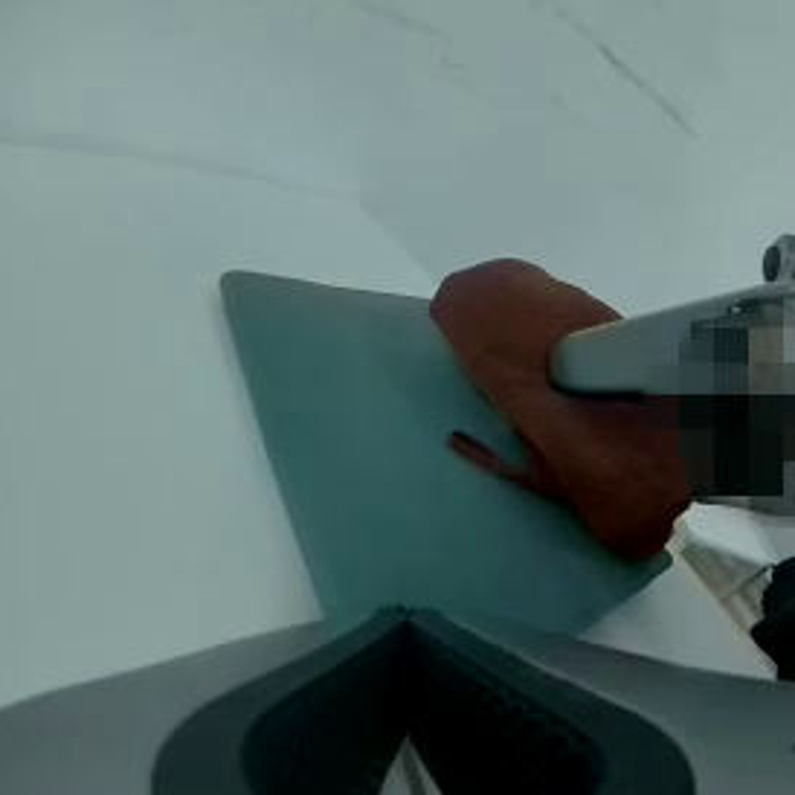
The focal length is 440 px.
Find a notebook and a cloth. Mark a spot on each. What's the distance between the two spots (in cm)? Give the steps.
Notebook: pixel (364, 468), depth ≈ 17.1 cm
Cloth: pixel (535, 378), depth ≈ 19.0 cm
Gap in the image plane ≈ 8.2 cm
Depth gap = 19.0 - 17.1 = 1.9 cm
Total distance = √(gap in the image plane² + depth gap²) = √(8.2² + 1.9²) = 8.4 cm
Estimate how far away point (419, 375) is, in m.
0.234
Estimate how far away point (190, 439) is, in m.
0.158
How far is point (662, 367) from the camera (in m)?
0.154
